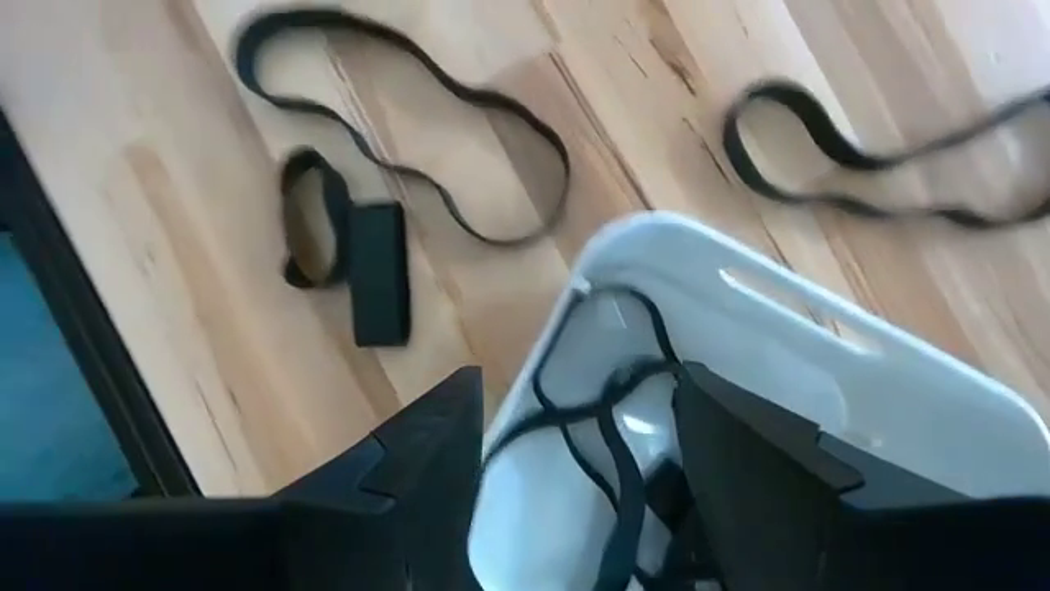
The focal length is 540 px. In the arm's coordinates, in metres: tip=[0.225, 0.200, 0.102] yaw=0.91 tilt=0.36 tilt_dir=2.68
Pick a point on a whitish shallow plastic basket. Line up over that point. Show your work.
Whitish shallow plastic basket: at (888, 393)
Going straight down, the gripper lands at: (580, 337)
Gap right in the picture ≈ 0.126 m
Gap up in the picture ≈ -0.022 m
Picture right, in the arm's axes = (cos(yaw), sin(yaw)) = (cos(0.91), sin(0.91)) = (0.614, 0.790)
Picture up, in the arm's axes = (-sin(yaw), cos(yaw)) = (-0.790, 0.614)
Move = gap right × picture right + gap up × picture up = 0.126 × (0.614, 0.790) + (-0.022) × (-0.790, 0.614) = (0.095, 0.086) m
Goal = tip + move = (0.225, 0.200) + (0.095, 0.086) = (0.320, 0.286) m
Distance to move = √(0.095² + 0.086²) = 0.128 m
Lined up already (within 0.02 m)? 0.128 ≥ 0.02, so no
